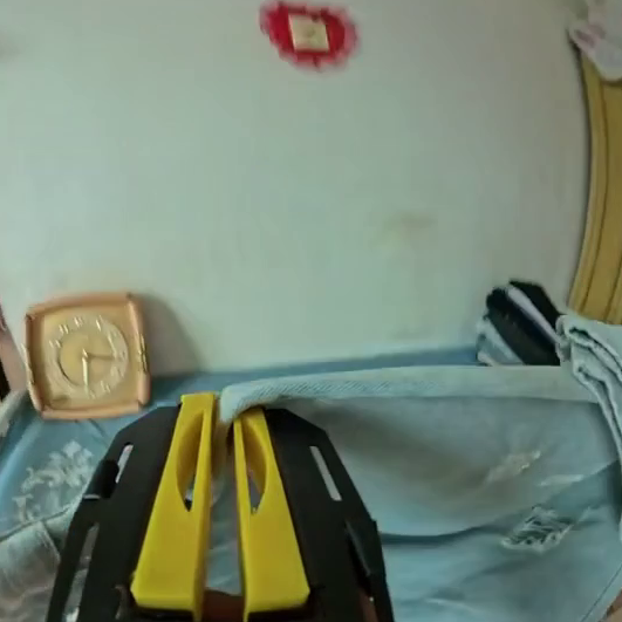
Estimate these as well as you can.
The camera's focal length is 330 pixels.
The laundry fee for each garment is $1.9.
Not the pixel distance, the real one: how far is the white wall @ column 214, row 189 from the blue patterned bedspread @ column 38, row 477?
Answer:
~1074 mm
Tell which is farther away: the blue patterned bedspread @ column 38, row 477 or the surface at column 20, row 216.
Answer:
the surface at column 20, row 216
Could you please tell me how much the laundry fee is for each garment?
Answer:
$1.9 per garment
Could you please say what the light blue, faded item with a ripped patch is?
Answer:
It is a piece of denim clothing.
Can you tell how far the white wall @ column 214, row 189 is from the camera?
Answer:
~1058 mm
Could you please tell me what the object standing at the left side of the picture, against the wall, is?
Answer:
A square clock
Range to the surface at column 12, row 247?
Answer:
~847 mm
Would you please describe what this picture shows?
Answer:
A gripper with yellow and black jaws holds the edge of some light blue denim, with a clock and a pale wall behind it.
